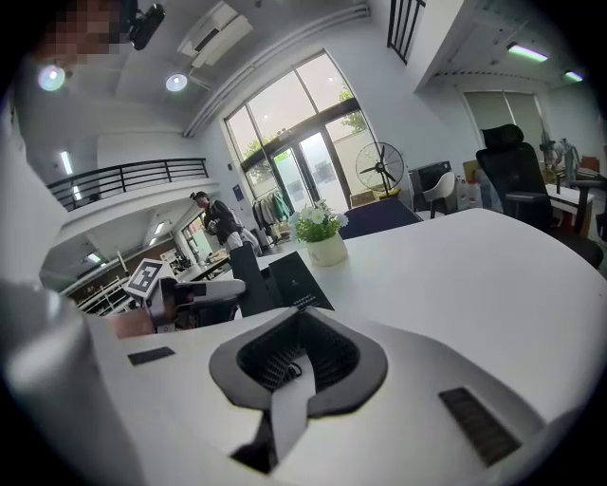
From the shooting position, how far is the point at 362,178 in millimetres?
2888

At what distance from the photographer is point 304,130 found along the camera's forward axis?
293.3 centimetres

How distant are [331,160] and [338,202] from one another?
3.258 ft

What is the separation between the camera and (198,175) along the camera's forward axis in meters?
3.743

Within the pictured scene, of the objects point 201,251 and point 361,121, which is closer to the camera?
point 361,121

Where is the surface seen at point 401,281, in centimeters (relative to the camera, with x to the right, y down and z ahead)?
(18.7, 8.2, 23.9)

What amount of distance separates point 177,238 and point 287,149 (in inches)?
221.09

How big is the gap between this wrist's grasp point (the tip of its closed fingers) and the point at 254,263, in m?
0.139

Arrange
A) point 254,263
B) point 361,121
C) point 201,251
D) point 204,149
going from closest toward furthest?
point 254,263 → point 361,121 → point 204,149 → point 201,251

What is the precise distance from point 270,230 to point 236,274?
14.014 feet

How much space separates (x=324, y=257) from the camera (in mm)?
399

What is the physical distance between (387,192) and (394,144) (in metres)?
1.111

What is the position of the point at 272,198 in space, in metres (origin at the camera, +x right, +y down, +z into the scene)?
(-0.780, -0.986, 3.430)

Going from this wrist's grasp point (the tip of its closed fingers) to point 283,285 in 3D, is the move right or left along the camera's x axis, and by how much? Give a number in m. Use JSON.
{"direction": "left", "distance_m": 0.030}

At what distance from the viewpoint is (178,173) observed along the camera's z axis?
124.49 inches

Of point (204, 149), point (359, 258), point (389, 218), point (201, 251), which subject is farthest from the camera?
point (201, 251)

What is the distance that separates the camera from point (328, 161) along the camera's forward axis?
3088mm

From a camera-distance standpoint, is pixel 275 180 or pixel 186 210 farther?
pixel 186 210

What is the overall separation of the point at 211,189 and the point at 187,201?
869 mm

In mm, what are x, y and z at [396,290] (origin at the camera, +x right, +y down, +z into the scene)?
(166, 94, 224)

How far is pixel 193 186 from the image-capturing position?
334.9 cm

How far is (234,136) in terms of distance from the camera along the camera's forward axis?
3575mm

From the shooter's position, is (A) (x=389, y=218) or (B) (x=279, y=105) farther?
(B) (x=279, y=105)

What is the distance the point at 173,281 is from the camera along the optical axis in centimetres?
15.4

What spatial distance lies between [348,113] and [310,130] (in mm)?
944

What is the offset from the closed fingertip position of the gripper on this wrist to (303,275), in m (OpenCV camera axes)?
(0.005, 0.014, 0.147)

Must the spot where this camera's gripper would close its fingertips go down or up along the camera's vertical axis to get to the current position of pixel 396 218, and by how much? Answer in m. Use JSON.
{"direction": "up", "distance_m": 0.141}
